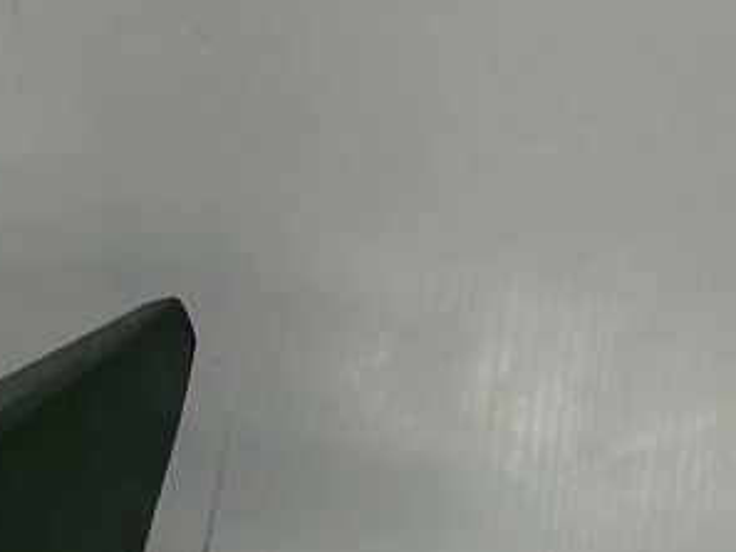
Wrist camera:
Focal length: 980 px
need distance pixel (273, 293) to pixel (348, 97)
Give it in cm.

It's about 6.4 centimetres.

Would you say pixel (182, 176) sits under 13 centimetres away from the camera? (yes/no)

no

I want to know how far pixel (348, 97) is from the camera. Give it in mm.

Somewhere near 300 millimetres.

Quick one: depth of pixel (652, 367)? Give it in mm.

Roughly 299 millimetres.

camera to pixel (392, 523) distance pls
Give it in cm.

I'd say 29.3 centimetres.

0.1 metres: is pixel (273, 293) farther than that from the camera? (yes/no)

yes

